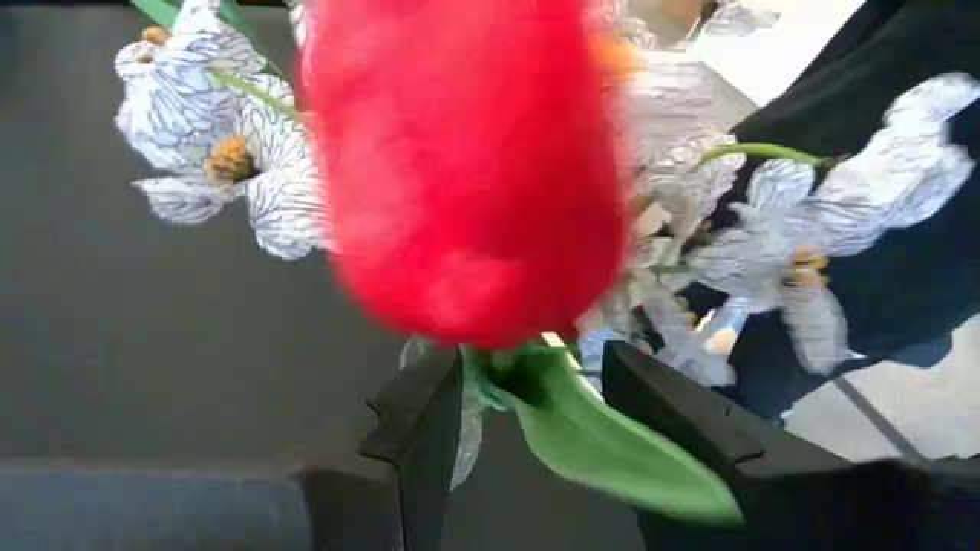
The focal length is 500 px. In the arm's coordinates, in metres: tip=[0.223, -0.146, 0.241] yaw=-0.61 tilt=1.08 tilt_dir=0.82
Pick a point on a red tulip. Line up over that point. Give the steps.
Red tulip: at (458, 169)
Where the gripper would land: (539, 366)
Error right in the image: about -0.027 m
Error up in the image: about 0.001 m
Image right, in the arm's axes = (cos(yaw), sin(yaw)) = (cos(-0.61), sin(-0.61)) = (0.820, -0.573)
Image up, in the arm's axes = (-sin(yaw), cos(yaw)) = (0.573, 0.820)
Move = error right * image right + error up * image up = -0.027 * (0.820, -0.573) + 0.001 * (0.573, 0.820) = (-0.022, 0.016) m
Goal = tip + move = (0.223, -0.146) + (-0.022, 0.016) = (0.201, -0.130) m
Length of the move = sqrt((-0.022)^2 + 0.016^2) = 0.027 m
Already lined up (within 0.02 m)? 0.027 >= 0.02, so no
